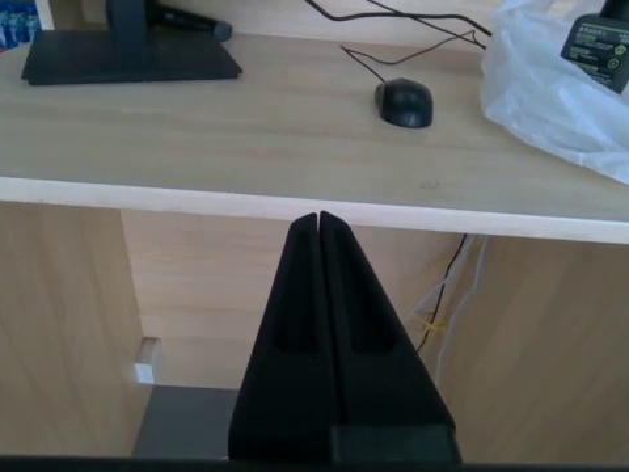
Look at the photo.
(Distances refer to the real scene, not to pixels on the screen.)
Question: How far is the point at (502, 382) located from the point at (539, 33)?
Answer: Just about 59.1 centimeters.

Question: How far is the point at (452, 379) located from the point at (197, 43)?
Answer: Just about 86.8 centimeters.

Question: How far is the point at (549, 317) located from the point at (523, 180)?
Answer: Just about 41.2 centimeters.

